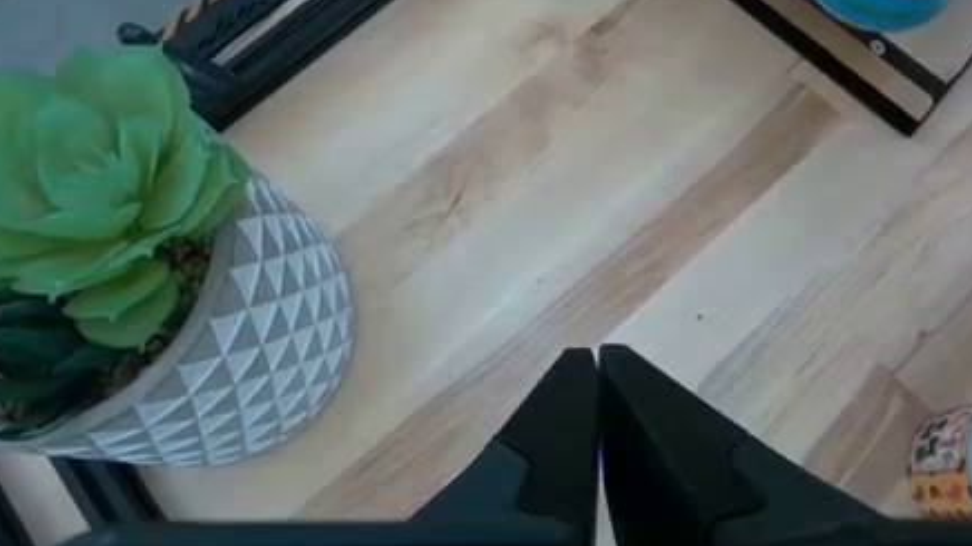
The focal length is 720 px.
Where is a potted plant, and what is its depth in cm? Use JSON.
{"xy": [101, 313], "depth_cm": 20.1}
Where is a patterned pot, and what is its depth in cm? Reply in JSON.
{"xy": [239, 382], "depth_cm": 26.2}
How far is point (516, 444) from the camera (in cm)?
7.3
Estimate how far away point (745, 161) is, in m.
0.37
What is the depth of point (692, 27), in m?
0.40
